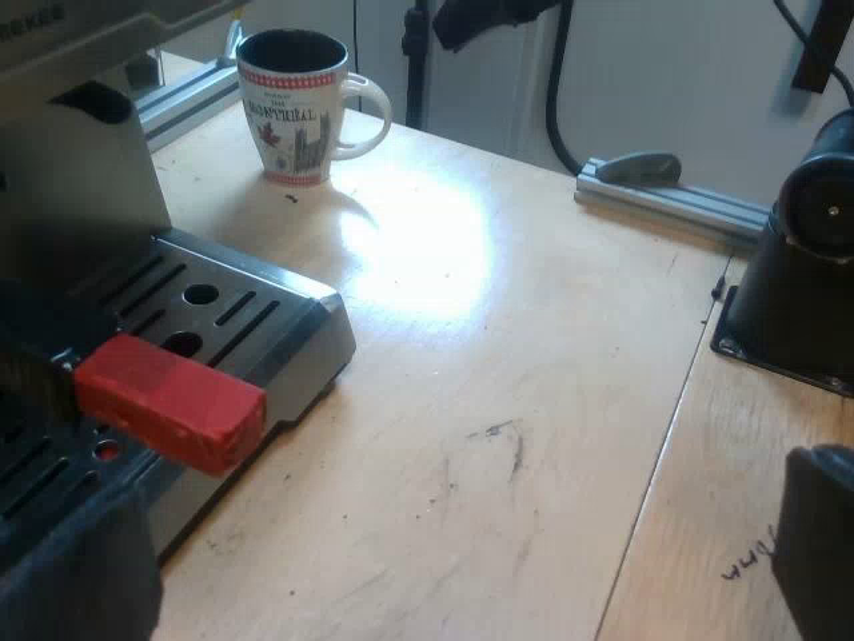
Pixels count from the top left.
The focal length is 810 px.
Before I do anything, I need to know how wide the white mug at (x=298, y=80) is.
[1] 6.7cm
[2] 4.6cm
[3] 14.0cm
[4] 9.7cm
4
